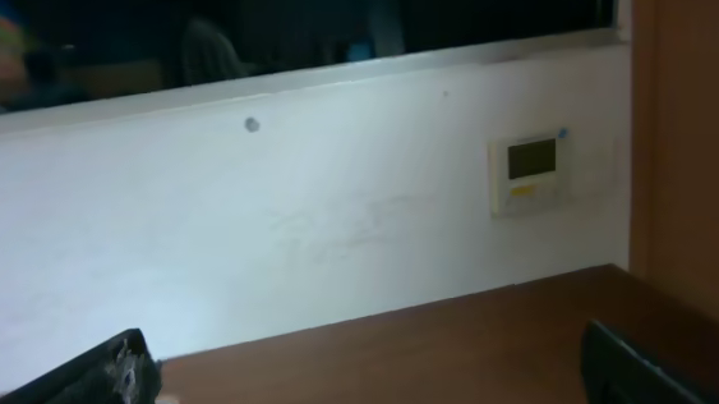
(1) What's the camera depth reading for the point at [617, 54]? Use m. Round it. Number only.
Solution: 0.64
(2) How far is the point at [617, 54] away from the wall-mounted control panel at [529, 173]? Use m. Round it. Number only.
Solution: 0.22
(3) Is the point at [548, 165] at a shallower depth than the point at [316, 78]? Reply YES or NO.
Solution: NO
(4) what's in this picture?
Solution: a brown surface against a white wall with a small control unit on it, a dark window above, and dark gripper tips at the bottom corners.
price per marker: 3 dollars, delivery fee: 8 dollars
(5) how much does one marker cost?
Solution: 3 dollars
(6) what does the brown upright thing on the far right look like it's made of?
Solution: it looks like wood, or something with a wood finish.
